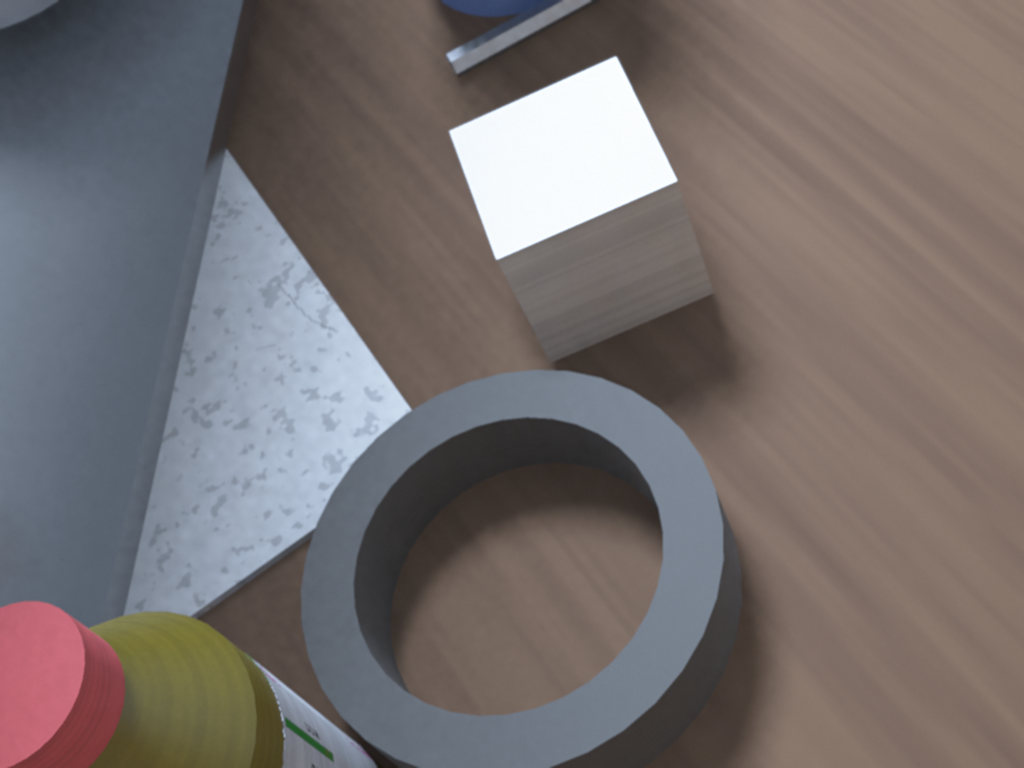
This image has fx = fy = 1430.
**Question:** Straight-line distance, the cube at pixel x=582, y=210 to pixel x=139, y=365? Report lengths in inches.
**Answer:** My estimate is 5.9 inches.

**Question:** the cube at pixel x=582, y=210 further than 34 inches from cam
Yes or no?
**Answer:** No.

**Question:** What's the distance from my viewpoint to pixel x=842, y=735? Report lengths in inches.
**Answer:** Close to 12.4 inches.

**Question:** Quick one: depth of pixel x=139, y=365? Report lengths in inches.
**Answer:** 16.6 inches, roughly.

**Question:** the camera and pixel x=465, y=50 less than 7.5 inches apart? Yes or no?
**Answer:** No.

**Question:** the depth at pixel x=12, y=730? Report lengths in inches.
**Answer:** Roughly 9.3 inches from the viewpoint.

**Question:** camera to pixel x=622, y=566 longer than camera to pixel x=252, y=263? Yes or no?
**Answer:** No.

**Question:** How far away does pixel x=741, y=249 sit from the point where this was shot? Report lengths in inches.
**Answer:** I'd estimate 15.4 inches.

